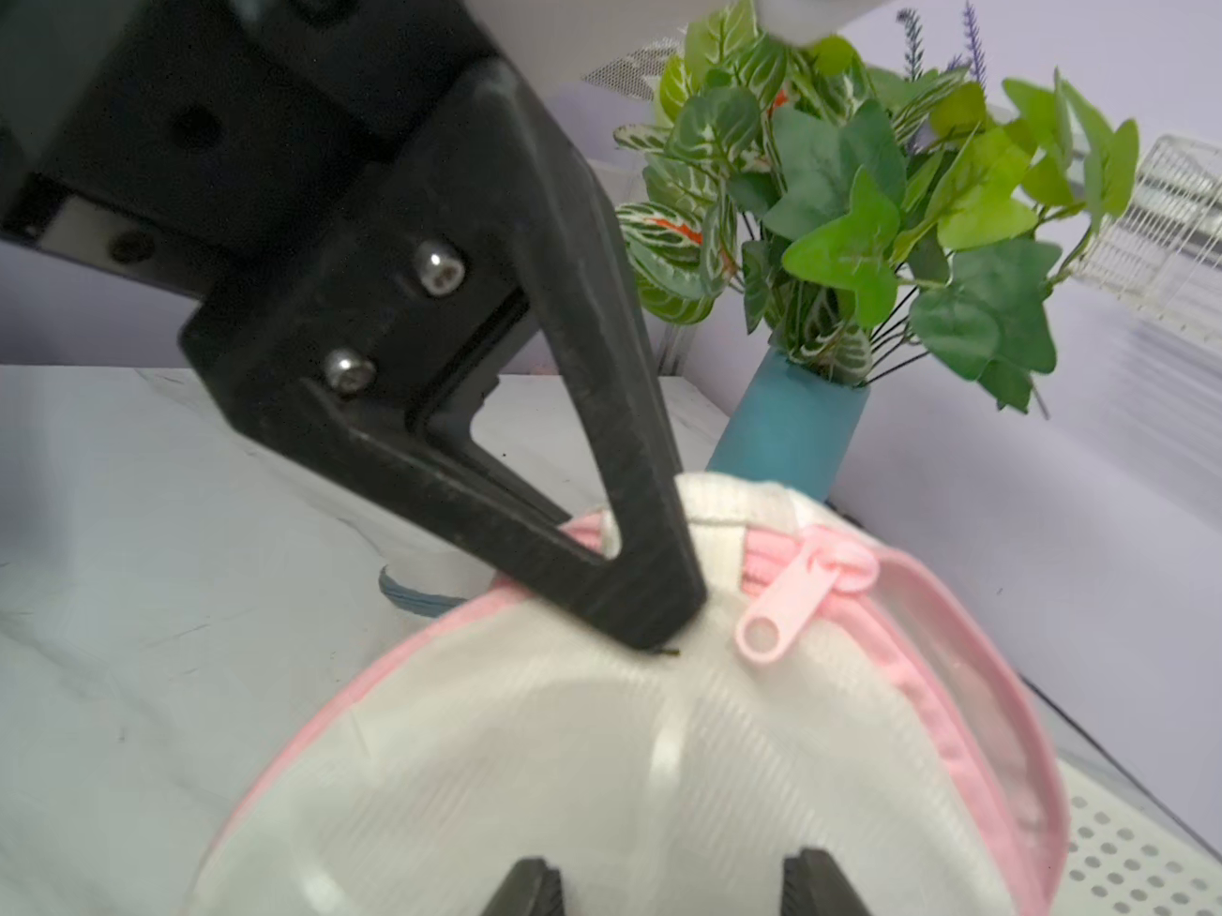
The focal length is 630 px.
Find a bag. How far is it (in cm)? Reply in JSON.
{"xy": [825, 721], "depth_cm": 9.9}
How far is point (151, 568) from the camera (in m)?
0.393
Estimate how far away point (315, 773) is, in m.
0.097
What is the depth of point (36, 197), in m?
0.079
